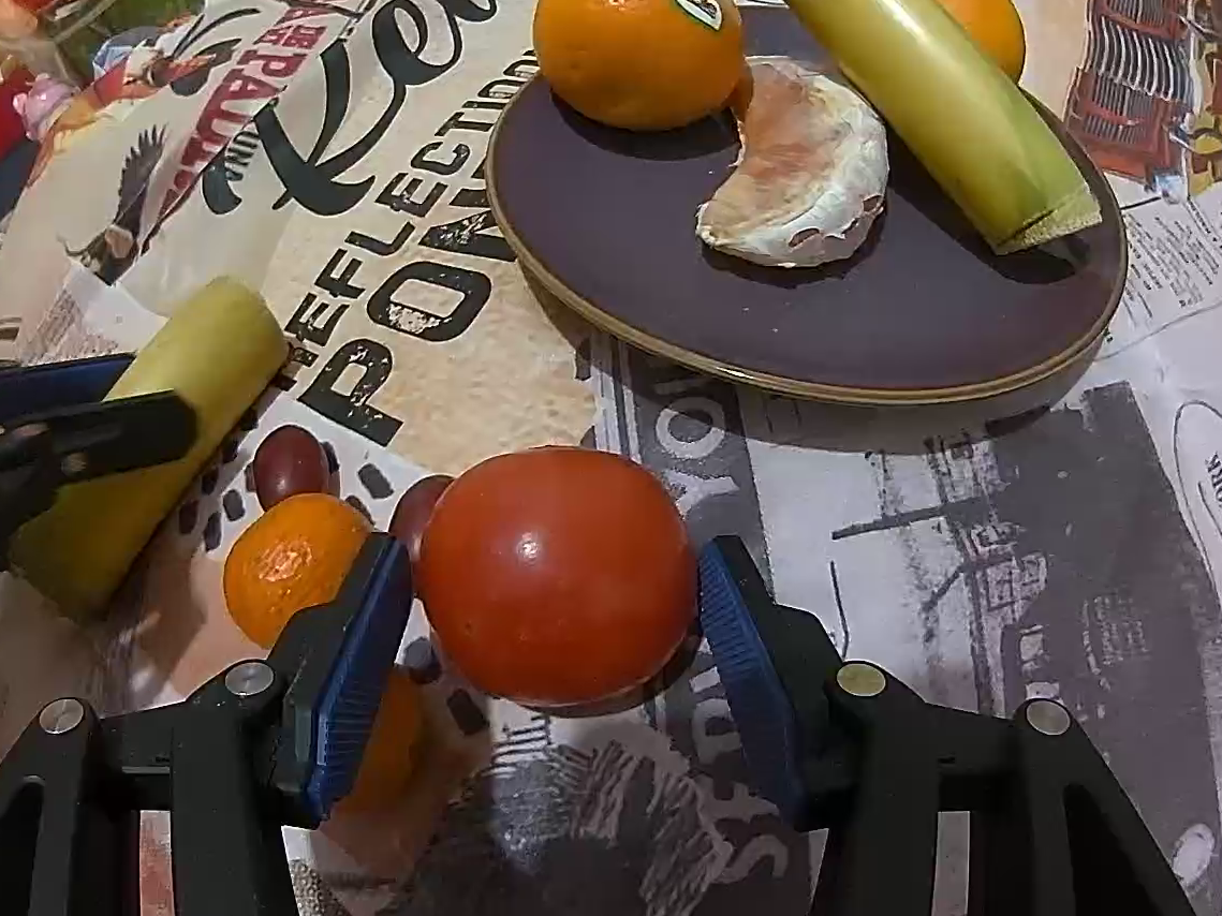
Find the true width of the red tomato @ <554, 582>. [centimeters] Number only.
4.6
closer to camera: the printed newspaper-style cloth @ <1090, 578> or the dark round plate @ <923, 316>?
printed newspaper-style cloth
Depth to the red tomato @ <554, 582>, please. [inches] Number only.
3.8
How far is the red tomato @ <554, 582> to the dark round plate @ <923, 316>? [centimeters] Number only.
11.3
